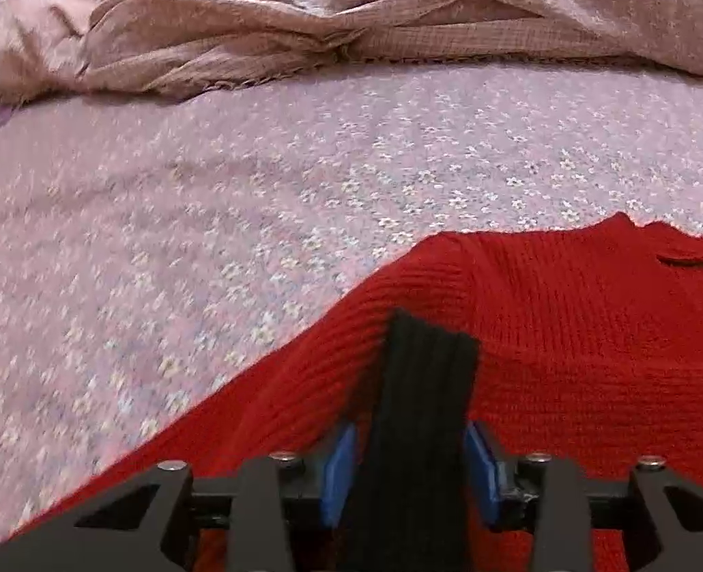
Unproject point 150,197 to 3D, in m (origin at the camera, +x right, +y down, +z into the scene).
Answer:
(-0.146, -0.064, 0.346)

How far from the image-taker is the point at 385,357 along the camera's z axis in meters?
0.167

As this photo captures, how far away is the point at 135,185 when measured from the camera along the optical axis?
364mm

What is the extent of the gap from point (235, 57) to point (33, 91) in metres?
0.358

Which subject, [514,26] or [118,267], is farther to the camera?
[514,26]

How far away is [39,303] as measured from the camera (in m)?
0.271

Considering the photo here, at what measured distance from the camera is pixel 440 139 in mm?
378

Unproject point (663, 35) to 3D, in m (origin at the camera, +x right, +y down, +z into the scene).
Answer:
(0.342, -0.293, 0.451)

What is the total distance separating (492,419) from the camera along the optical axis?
0.171m

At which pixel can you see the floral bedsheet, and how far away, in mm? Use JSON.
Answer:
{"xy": [207, 213], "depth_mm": 320}

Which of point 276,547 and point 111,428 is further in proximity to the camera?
point 111,428

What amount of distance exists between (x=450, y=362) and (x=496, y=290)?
69 millimetres

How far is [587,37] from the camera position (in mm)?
476

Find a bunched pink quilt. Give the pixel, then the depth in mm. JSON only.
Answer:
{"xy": [480, 1], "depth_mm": 464}

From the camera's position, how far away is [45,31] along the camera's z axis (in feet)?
1.819

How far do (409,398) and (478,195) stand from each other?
196 millimetres

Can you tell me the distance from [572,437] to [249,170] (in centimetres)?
28.0

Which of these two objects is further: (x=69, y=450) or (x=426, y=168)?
(x=426, y=168)

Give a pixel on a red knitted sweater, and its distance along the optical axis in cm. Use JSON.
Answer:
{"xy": [651, 377], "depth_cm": 17.1}

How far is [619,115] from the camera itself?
40.0 centimetres
